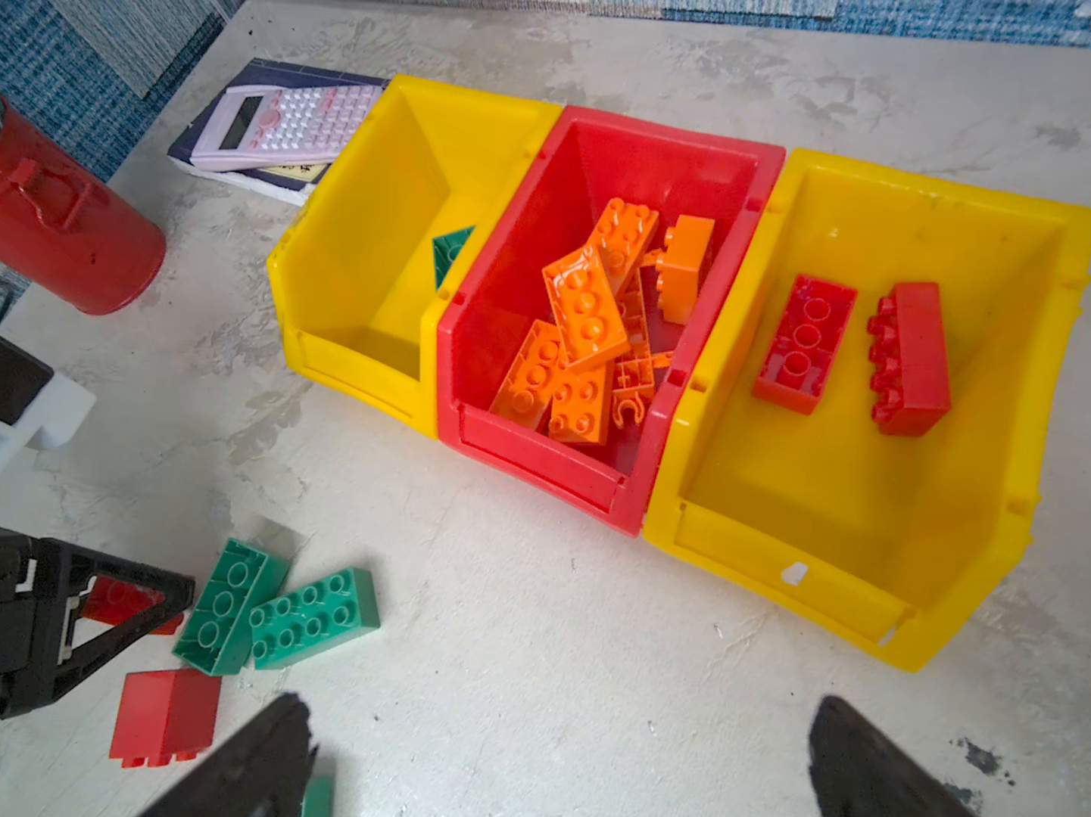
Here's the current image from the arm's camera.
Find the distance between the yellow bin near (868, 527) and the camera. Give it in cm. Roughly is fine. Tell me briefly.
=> The depth is 25 centimeters.
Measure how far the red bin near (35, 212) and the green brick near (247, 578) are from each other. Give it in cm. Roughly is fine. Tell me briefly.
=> That's roughly 29 centimeters.
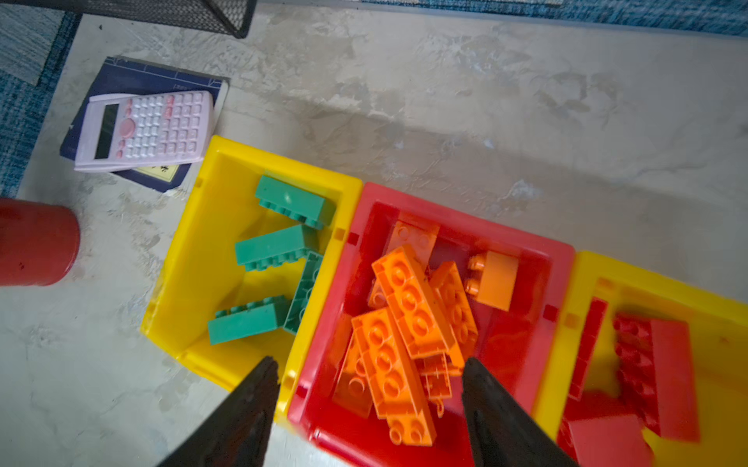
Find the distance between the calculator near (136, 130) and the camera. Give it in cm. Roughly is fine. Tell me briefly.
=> The depth is 28 centimeters.
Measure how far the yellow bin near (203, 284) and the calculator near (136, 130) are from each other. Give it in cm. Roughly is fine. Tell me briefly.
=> That's roughly 19 centimeters.
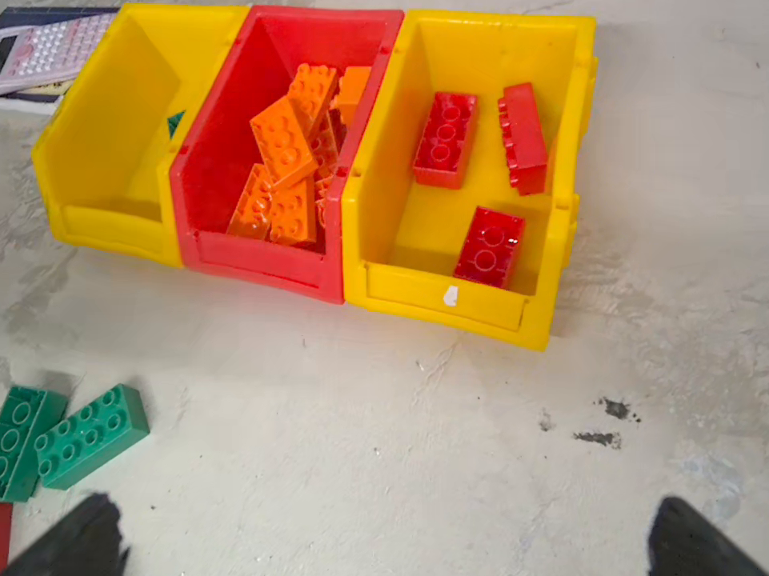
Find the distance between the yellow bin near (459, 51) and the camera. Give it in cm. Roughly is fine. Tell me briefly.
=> The depth is 36 centimeters.
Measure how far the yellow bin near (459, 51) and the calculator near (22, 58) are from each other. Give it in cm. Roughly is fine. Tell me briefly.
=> That's roughly 44 centimeters.
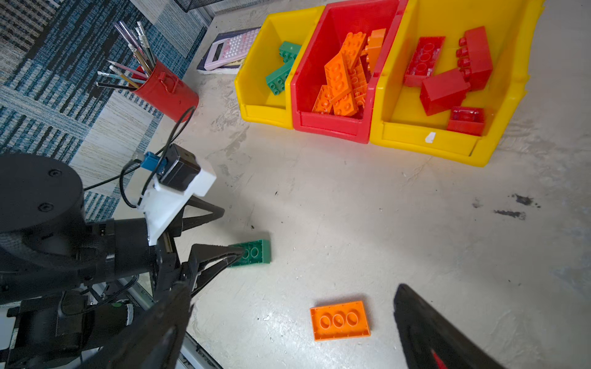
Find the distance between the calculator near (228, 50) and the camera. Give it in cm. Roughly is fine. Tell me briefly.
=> The depth is 51 centimeters.
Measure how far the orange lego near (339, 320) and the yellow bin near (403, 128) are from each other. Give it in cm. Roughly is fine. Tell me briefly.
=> That's roughly 22 centimeters.
